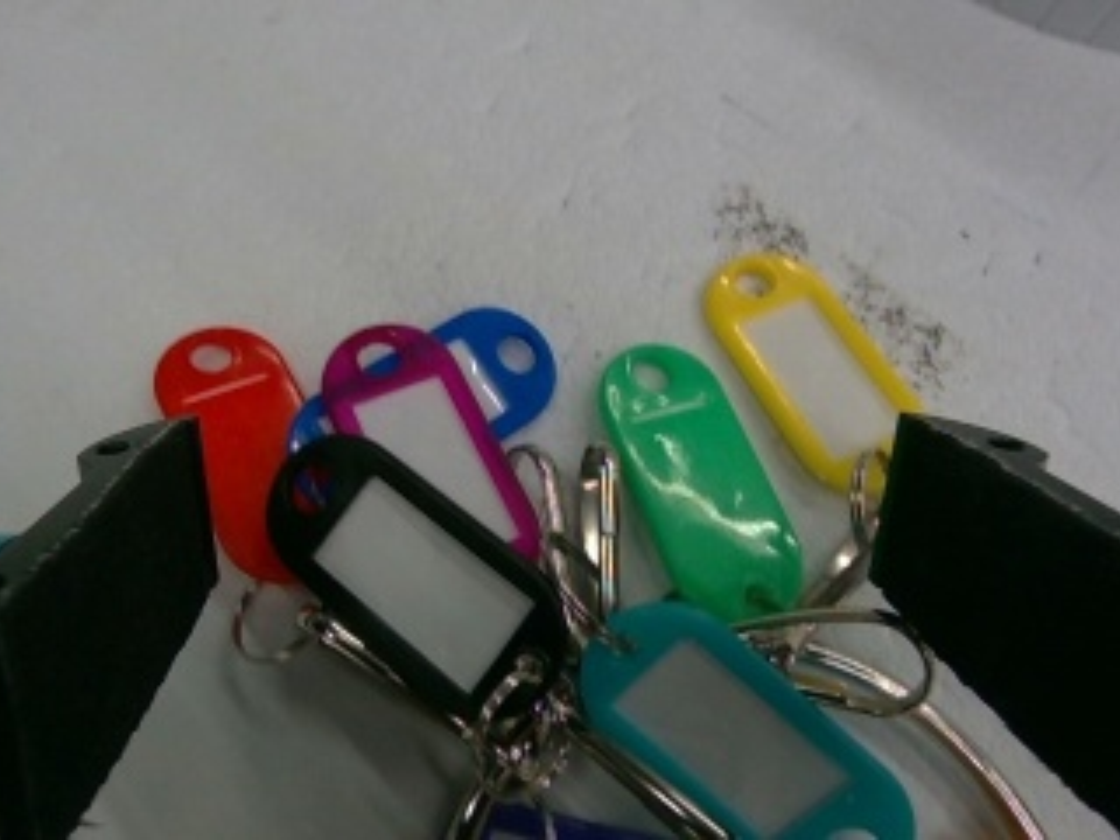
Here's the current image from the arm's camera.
Camera directions only: what left/right, up/down and forward/back move takes the magenta key tag located at (407, 404) to the yellow tag located at (831, 390)? (Unit: cm) -> Right: 7.0 cm / up: 0.2 cm / forward: 0.7 cm
Find the green tag located at (701, 491) in the image. Is the magenta key tag located at (407, 404) to the right or left of it? -> Left
